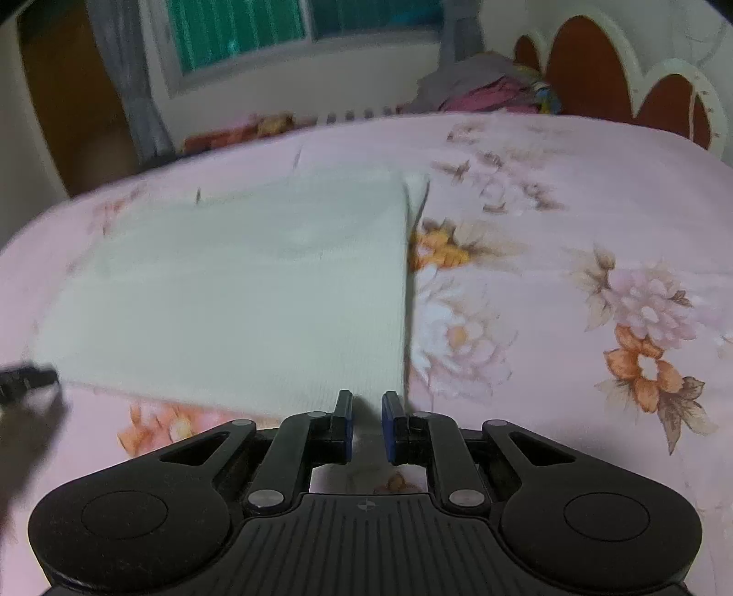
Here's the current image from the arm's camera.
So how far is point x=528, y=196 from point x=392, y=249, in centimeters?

16.9 cm.

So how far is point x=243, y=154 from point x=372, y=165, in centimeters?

25.1 cm.

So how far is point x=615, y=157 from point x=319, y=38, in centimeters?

179.8 cm.

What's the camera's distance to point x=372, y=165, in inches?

15.1 in.

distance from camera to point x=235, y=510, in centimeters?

5.6 cm.

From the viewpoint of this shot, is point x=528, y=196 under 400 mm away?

Yes.

